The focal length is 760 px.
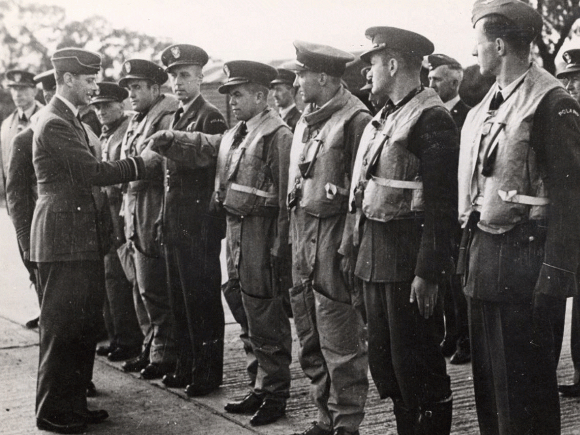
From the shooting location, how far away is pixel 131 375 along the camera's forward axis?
603 cm

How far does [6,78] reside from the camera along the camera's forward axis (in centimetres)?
848

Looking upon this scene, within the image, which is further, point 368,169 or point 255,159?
point 255,159

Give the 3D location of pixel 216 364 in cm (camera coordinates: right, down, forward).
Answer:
(-54, 107, 553)

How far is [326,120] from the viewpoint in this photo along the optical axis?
446 centimetres

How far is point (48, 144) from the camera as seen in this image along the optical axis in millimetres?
4797

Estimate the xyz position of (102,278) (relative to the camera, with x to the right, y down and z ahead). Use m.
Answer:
(-1.26, 0.41, 5.07)

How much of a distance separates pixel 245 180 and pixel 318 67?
95cm

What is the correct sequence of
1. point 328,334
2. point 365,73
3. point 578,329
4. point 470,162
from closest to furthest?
point 470,162 < point 328,334 < point 578,329 < point 365,73

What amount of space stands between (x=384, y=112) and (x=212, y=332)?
236 centimetres

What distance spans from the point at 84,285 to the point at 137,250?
113 cm

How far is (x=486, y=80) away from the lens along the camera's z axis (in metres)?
8.02

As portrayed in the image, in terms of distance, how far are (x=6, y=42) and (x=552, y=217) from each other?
14.9 m

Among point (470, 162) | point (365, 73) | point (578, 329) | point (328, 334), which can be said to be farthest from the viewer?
point (365, 73)

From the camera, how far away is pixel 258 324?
4.99m

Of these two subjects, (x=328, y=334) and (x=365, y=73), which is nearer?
(x=328, y=334)

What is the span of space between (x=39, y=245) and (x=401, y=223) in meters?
2.43

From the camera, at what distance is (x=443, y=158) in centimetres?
357

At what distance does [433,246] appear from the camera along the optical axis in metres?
3.55

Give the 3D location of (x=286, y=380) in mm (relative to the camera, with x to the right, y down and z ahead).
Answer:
(-25, 1075, 4992)

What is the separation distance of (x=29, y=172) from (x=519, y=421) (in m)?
3.97

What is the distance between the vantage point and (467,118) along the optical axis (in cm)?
357

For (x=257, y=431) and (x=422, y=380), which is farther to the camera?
(x=257, y=431)
